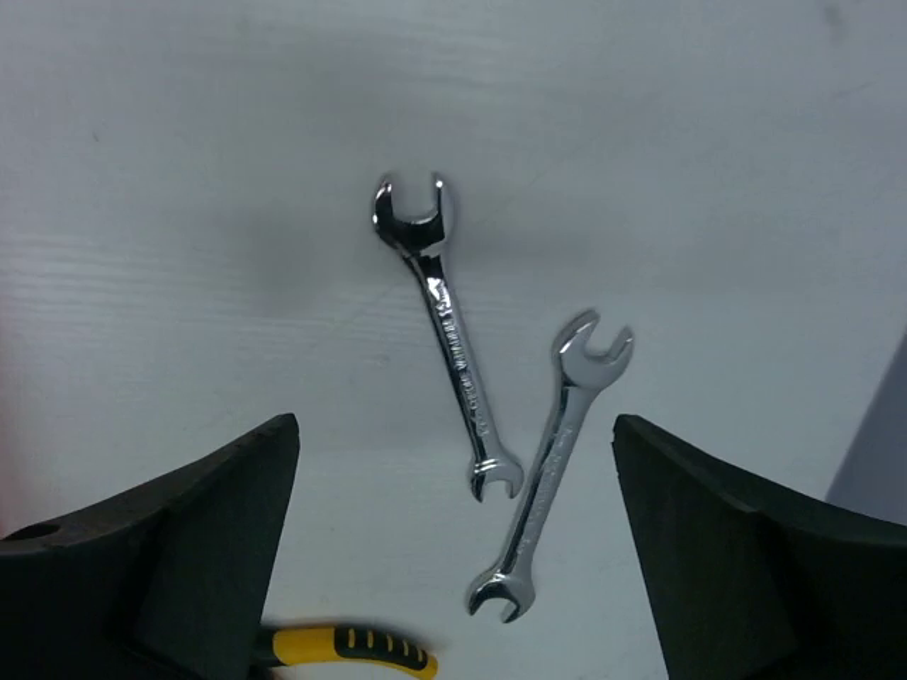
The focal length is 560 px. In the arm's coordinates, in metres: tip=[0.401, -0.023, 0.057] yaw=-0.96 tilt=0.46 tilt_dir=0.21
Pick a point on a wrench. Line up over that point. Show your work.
Wrench: pixel (420, 240)
Going straight down, the gripper lands at: (418, 330)
Error right in the picture ≈ 0.002 m
Error up in the picture ≈ 0.035 m
Picture right, in the arm's axes = (cos(yaw), sin(yaw)) = (cos(-0.96), sin(-0.96)) = (0.574, -0.819)
Picture up, in the arm's axes = (-sin(yaw), cos(yaw)) = (0.819, 0.574)
Move = error right × picture right + error up × picture up = 0.002 × (0.574, -0.819) + 0.035 × (0.819, 0.574) = (0.030, 0.018) m
Target = tip + move = (0.401, -0.023) + (0.030, 0.018) = (0.431, -0.005) m
Distance to move = √(0.030² + 0.018²) = 0.035 m
Already lined up (within 0.02 m)? 0.035 ≥ 0.02, so no
